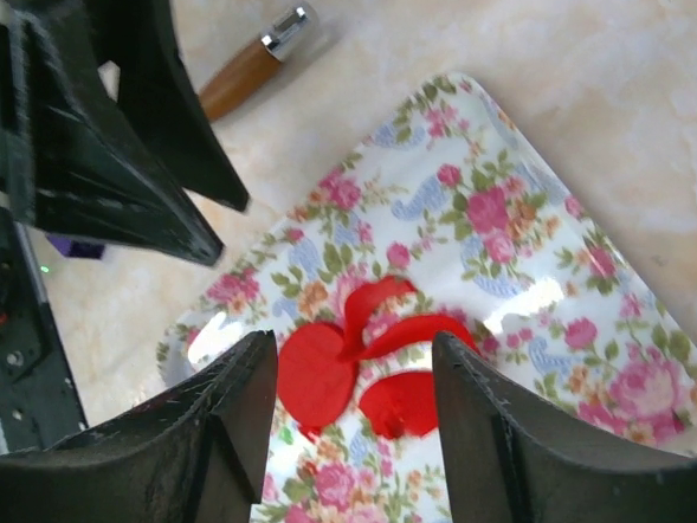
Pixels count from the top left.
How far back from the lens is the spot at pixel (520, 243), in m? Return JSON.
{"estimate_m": 0.265}
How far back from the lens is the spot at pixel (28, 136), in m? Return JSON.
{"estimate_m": 0.194}
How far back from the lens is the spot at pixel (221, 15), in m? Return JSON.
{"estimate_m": 0.394}
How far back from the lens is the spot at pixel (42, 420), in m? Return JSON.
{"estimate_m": 0.476}
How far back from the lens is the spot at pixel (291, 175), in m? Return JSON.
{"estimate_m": 0.349}
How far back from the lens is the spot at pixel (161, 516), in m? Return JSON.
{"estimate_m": 0.063}
